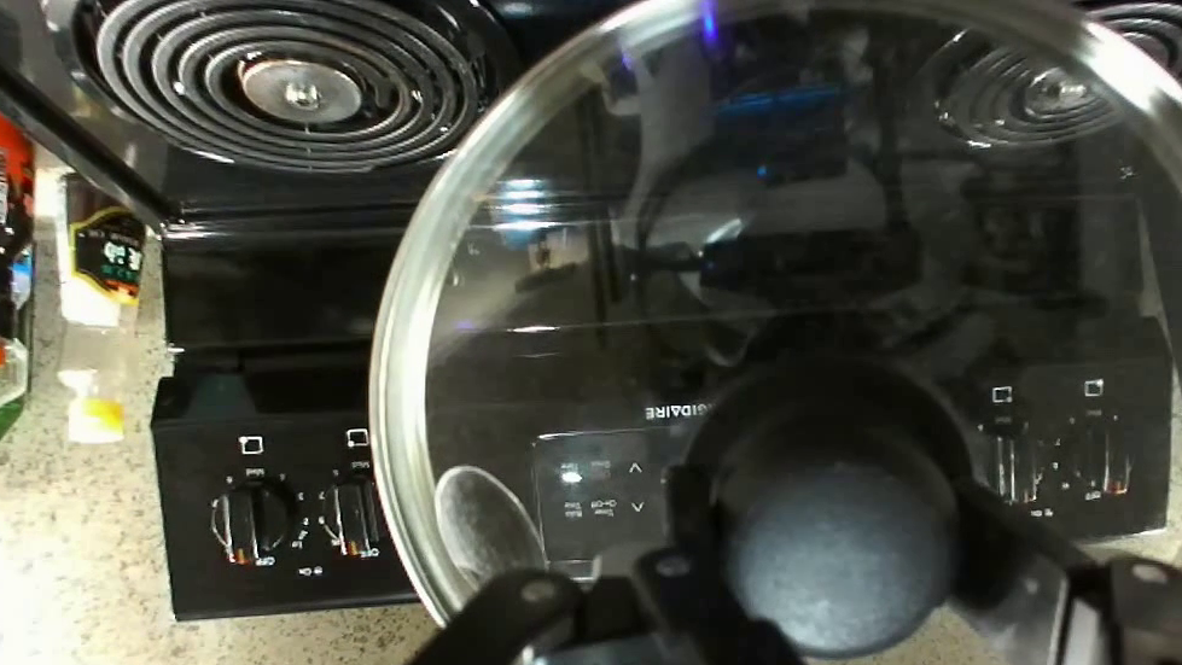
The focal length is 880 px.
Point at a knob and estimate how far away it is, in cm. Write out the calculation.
Pixel: (250, 511)
Endpoints: (251, 482), (251, 563)
Size in pixels = 563 - 482 = 81 px
Real size: about 5.7 cm
Depth = focal length * real size / size in pixels = 880 * 5.7 / 81 = 61.9 cm
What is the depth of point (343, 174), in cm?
58.7
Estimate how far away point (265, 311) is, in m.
0.656
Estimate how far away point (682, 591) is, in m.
0.118
